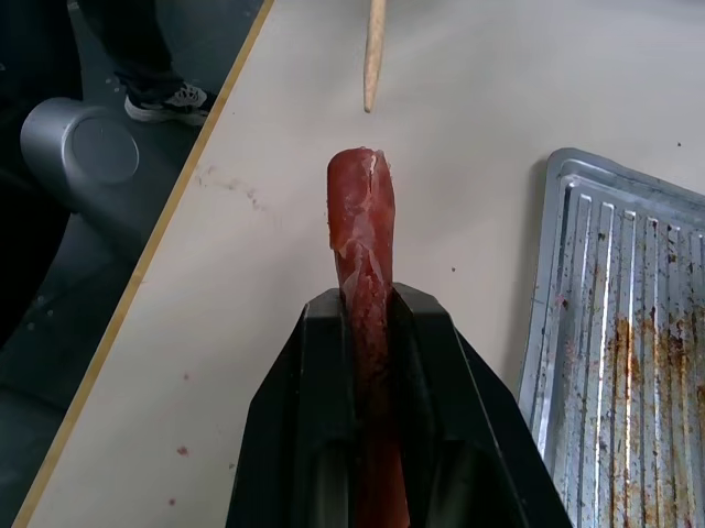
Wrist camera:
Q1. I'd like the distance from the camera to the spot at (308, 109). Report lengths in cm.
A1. 23.1

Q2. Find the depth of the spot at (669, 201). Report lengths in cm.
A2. 20.9

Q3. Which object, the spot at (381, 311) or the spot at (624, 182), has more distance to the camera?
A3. spot at (624, 182)

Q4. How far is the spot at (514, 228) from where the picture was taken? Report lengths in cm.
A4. 20.2

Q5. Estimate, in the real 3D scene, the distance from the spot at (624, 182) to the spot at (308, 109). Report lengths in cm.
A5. 16.1

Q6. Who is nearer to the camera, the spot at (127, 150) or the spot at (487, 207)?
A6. spot at (487, 207)

